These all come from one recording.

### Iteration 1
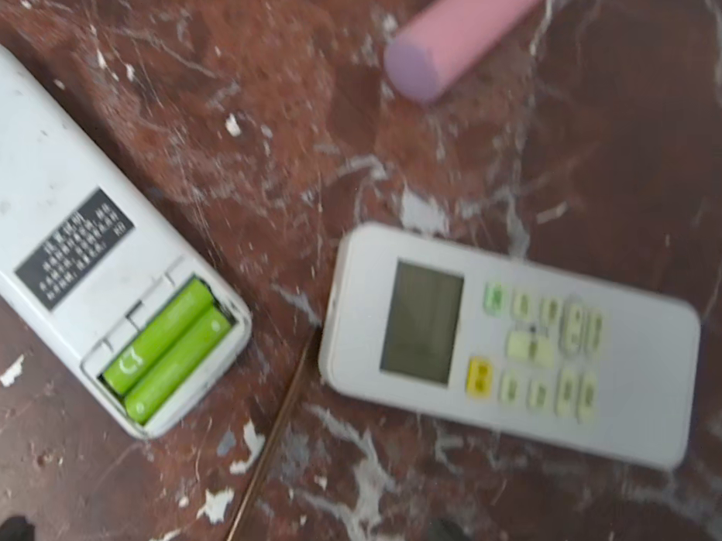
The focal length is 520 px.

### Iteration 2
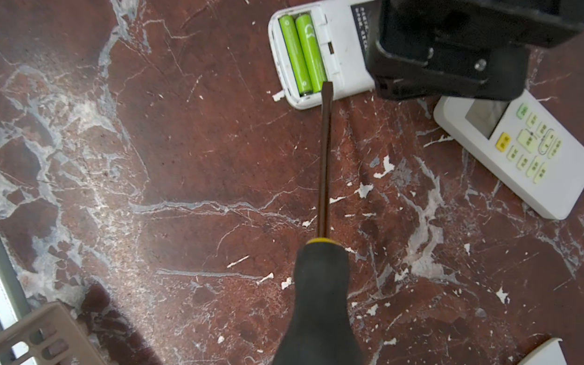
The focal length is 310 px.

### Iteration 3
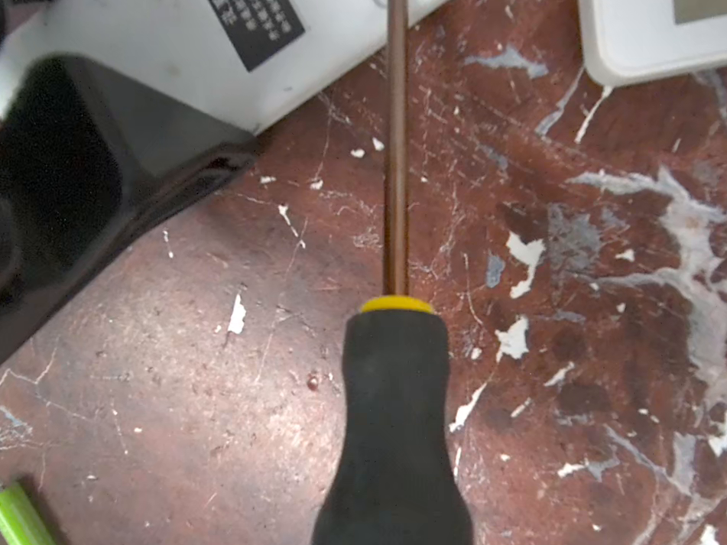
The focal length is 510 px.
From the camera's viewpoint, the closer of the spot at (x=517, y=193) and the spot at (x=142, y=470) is the spot at (x=517, y=193).
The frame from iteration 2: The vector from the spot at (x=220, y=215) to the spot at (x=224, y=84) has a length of 0.078 meters.
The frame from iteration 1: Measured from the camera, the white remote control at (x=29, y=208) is 0.145 meters away.
